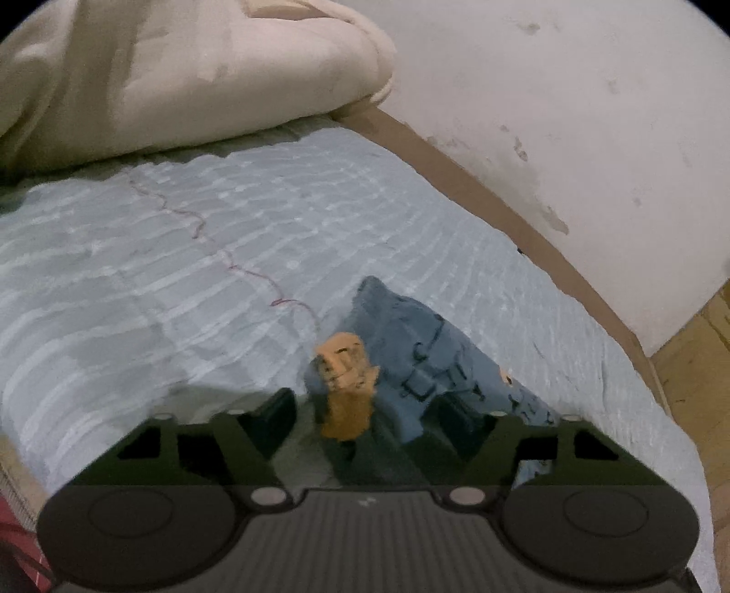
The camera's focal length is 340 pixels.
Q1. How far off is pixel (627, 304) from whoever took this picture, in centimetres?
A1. Approximately 118.3 cm.

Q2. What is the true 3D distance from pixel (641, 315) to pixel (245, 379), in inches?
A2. That's roughly 64.7 in.

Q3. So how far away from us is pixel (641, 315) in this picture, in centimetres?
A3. I'd estimate 116.6 cm.

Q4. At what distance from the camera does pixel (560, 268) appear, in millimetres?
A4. It's 1014 mm away.

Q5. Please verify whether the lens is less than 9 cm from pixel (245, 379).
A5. Nope.

